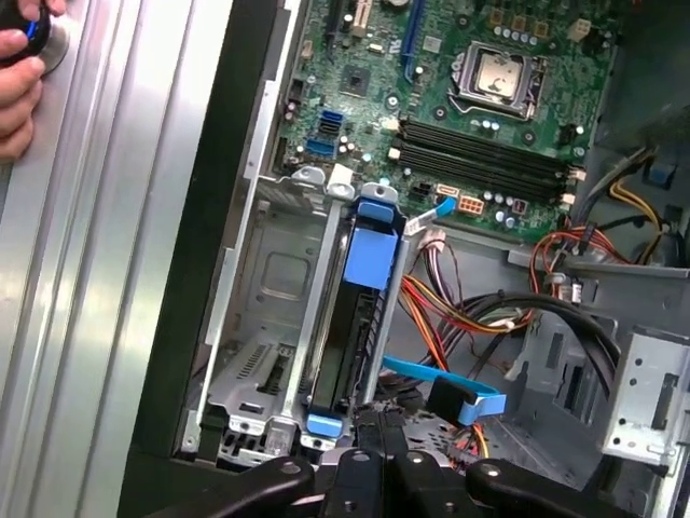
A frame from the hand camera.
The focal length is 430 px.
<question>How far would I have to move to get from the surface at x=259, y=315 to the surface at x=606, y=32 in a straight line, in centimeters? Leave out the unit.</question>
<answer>36.5</answer>
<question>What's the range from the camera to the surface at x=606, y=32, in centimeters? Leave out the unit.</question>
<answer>33.9</answer>
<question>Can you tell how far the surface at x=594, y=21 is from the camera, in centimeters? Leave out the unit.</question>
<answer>34.6</answer>
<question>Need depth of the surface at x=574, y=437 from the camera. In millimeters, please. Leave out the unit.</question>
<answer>284</answer>
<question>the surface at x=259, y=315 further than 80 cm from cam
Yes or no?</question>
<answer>No</answer>
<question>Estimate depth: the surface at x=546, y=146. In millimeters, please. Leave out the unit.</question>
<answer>350</answer>
